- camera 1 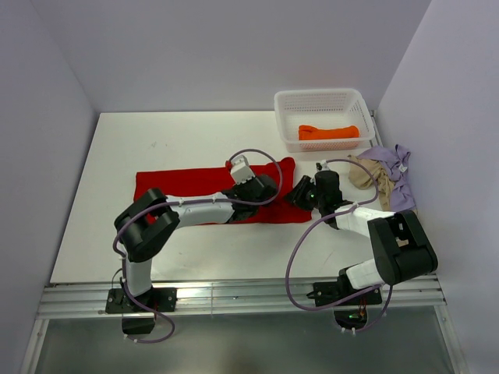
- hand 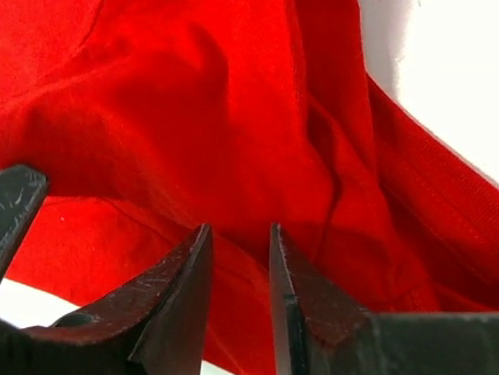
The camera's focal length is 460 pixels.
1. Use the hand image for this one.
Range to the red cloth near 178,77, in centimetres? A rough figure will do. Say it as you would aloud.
Seventeen centimetres.
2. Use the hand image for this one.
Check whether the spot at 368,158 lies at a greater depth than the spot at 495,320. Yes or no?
Yes.
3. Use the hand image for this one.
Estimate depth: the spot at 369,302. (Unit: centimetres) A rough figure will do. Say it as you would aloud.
Fourteen centimetres.
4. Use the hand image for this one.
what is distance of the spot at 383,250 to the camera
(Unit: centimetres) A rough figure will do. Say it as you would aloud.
Thirteen centimetres.
